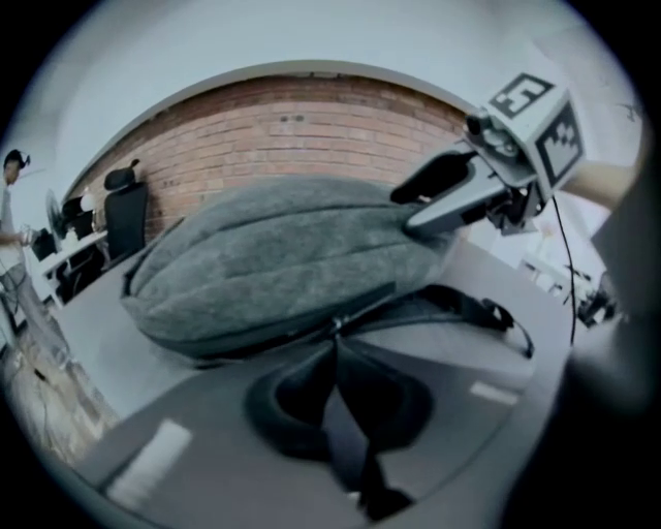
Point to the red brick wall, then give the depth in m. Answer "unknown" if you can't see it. x=301, y=125, 0.55 m
